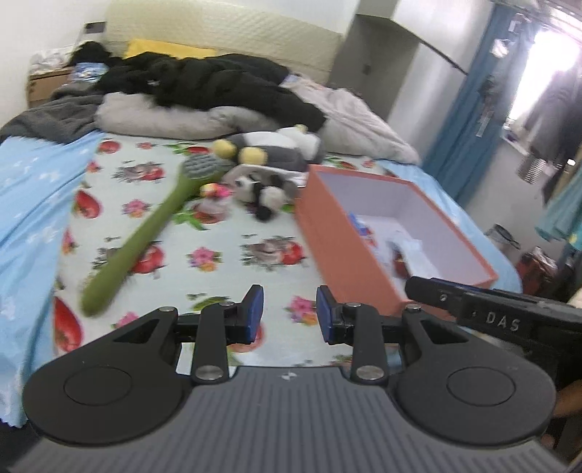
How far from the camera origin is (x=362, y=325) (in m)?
0.087

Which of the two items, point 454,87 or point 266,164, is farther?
point 454,87

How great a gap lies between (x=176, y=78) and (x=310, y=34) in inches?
62.83

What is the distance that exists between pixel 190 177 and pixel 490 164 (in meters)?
2.591

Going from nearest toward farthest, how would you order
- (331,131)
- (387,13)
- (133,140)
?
(133,140)
(331,131)
(387,13)

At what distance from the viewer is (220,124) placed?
73.8 centimetres

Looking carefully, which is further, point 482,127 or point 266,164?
point 482,127

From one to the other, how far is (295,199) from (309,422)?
1.841 feet

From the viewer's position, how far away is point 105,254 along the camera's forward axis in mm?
361

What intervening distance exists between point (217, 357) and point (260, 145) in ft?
1.879

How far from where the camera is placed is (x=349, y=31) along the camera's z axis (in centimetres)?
180.6

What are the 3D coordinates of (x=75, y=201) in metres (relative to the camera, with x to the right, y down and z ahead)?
(-0.377, -0.048, 0.364)

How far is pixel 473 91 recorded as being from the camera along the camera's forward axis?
1.904m

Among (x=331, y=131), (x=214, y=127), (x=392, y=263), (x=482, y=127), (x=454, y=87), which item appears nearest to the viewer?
(x=392, y=263)

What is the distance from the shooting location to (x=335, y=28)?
1810mm

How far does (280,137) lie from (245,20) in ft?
5.251

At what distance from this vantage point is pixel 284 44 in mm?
1741

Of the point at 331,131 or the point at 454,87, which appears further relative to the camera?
the point at 454,87

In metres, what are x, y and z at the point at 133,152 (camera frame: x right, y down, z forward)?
(-0.399, -0.193, 0.590)

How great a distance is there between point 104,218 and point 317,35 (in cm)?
210.8

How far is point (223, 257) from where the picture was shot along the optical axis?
445 mm

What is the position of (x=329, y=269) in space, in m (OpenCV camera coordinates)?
(0.066, 0.069, 0.455)

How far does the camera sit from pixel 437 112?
2.142 meters
